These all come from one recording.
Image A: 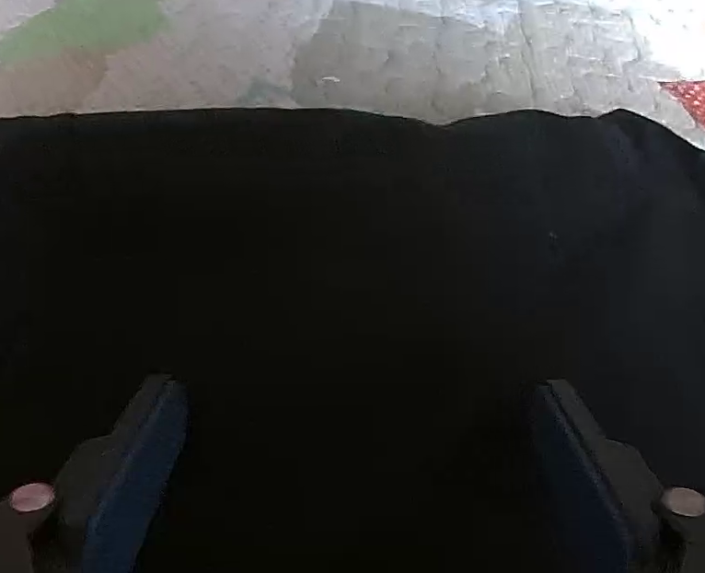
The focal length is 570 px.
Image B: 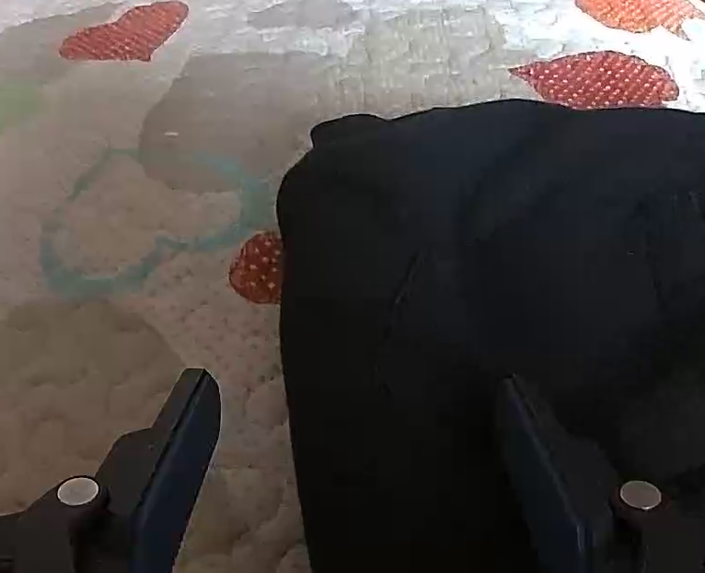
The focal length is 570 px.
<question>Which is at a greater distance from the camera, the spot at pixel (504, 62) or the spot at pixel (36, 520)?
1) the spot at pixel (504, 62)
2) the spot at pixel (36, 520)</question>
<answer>1</answer>
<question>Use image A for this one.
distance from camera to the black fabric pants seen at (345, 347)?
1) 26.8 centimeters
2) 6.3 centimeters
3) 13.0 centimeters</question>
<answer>3</answer>
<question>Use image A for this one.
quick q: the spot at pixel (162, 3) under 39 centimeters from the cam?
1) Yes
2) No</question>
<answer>1</answer>
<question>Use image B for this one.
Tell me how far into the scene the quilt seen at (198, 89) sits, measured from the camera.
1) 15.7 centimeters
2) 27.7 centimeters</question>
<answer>2</answer>
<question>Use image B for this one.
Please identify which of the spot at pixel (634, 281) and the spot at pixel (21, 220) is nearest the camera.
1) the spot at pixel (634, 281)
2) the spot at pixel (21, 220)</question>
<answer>1</answer>
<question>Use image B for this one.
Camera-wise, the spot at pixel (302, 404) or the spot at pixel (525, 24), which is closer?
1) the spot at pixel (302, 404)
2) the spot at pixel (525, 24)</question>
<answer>1</answer>
